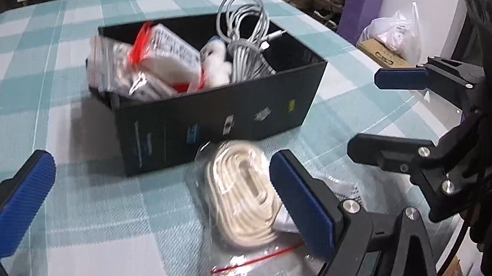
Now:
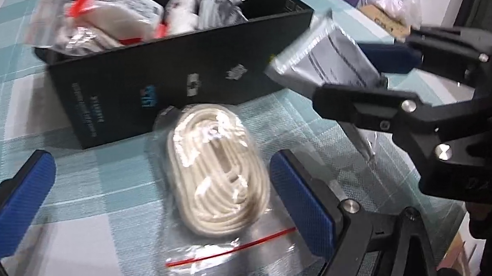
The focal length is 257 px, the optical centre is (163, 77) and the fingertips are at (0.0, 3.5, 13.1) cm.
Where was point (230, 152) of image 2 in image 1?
[257, 181]
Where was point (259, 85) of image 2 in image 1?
[278, 124]
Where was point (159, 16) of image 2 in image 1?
[199, 63]
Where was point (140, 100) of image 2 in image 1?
[186, 137]
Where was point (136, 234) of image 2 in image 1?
[180, 250]
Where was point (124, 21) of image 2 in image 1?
[176, 70]
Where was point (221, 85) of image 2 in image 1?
[249, 124]
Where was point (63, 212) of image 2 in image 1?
[112, 233]
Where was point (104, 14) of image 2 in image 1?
[159, 63]
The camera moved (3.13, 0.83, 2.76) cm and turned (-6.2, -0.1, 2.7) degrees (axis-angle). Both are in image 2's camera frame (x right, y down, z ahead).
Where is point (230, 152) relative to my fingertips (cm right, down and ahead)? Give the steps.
In image 1: (257, 181)
Lens distortion: too large to triangulate
Estimated depth ≈ 14.4 cm
Right of the camera ≈ 4.0 cm
Down from the camera ≈ 4.5 cm
Offset = (right, down, depth) − fingertips = (4.0, 4.5, 14.4) − (0.0, 3.5, 13.1) = (4.0, 1.0, 1.3) cm
Would closing now pinch that exact spot? maybe
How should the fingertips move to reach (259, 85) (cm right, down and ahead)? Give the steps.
In image 1: (278, 124)
Lens distortion: too large to triangulate
Estimated depth ≈ 18.7 cm
Right of the camera ≈ 7.4 cm
Down from the camera ≈ 0.6 cm
Offset = (right, down, depth) − fingertips = (7.4, 0.6, 18.7) − (0.0, 3.5, 13.1) = (7.4, -2.9, 5.6) cm
Would closing now pinch that exact spot? no
